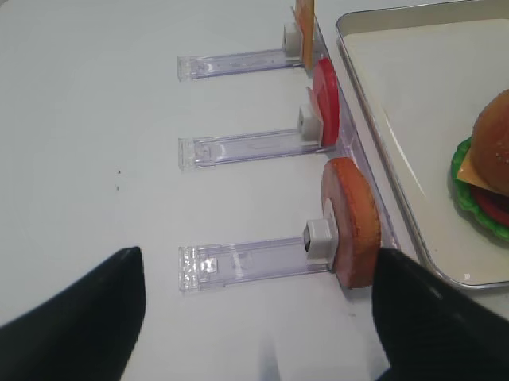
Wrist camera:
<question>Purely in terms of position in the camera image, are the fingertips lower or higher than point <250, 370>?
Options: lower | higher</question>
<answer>higher</answer>
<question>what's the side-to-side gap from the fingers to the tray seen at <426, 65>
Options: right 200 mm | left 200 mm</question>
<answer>right 200 mm</answer>
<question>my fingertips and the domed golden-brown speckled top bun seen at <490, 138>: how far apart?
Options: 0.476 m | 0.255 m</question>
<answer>0.255 m</answer>
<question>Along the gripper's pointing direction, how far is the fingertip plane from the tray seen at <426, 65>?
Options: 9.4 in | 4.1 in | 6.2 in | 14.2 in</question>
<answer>14.2 in</answer>
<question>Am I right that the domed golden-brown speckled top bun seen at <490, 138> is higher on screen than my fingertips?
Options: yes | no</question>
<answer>yes</answer>
